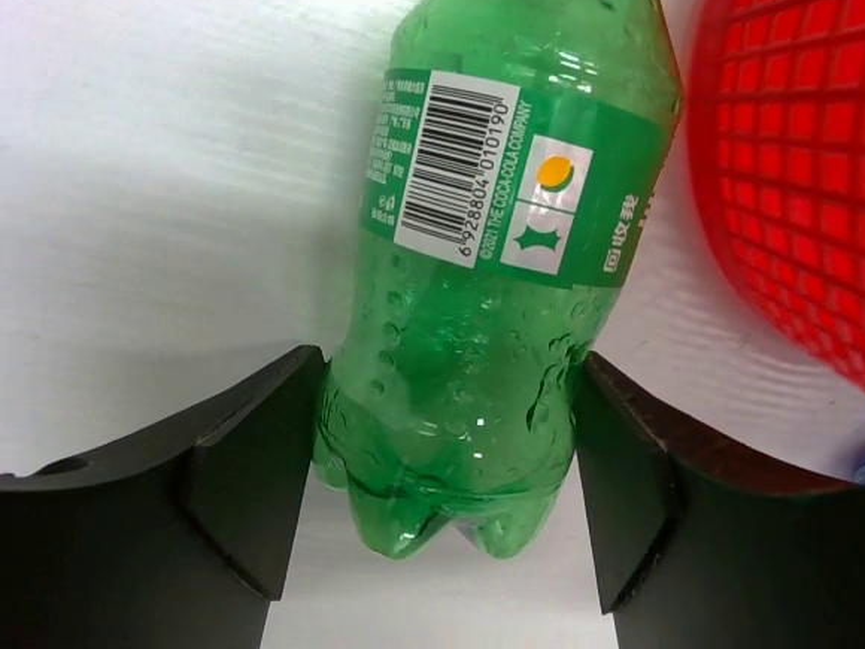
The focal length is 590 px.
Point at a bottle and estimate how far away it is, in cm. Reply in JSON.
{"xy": [531, 97], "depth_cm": 9.9}
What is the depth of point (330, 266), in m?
0.153
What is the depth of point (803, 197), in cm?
12.3
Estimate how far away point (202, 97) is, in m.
0.134
